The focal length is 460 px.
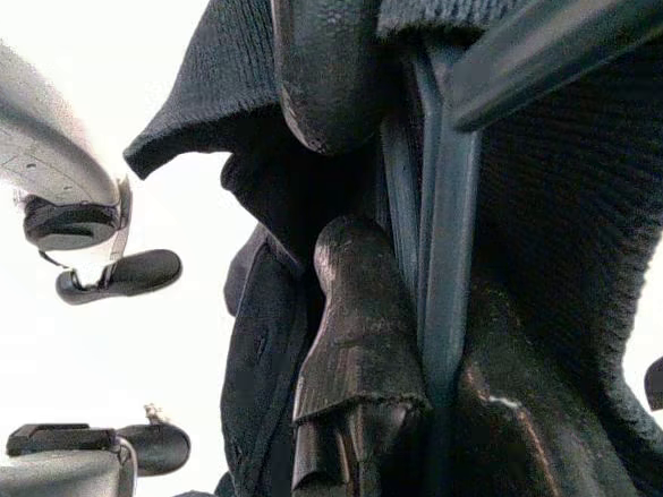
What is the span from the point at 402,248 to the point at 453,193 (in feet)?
0.067

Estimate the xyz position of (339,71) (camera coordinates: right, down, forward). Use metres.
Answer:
(0.001, -0.025, 0.064)

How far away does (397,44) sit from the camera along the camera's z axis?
5.9cm

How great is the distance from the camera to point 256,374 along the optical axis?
15.0cm

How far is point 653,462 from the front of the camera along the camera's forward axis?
0.213 feet

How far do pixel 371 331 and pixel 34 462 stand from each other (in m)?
0.336

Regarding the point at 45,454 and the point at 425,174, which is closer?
the point at 425,174

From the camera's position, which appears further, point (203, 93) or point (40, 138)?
point (40, 138)

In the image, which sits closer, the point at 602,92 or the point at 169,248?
the point at 602,92

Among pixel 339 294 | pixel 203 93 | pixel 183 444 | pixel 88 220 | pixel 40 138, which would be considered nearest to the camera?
pixel 339 294

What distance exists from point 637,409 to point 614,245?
2.5 centimetres

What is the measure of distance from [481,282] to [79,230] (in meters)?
0.386

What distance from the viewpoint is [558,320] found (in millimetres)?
69

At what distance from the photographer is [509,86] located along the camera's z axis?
0.170ft

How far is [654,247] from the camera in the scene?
2.19 inches

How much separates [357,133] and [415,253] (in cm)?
2.1

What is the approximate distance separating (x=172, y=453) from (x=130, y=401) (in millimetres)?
105

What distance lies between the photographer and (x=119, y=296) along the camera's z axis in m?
0.625

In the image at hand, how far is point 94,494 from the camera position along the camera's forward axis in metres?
0.322

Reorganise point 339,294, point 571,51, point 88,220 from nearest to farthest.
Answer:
point 571,51 < point 339,294 < point 88,220

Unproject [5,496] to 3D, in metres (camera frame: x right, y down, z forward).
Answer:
(-0.181, 0.138, 0.253)

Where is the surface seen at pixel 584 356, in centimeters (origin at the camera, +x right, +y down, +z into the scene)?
(3.7, 1.6, 6.6)

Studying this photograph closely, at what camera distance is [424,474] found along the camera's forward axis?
5.8 cm
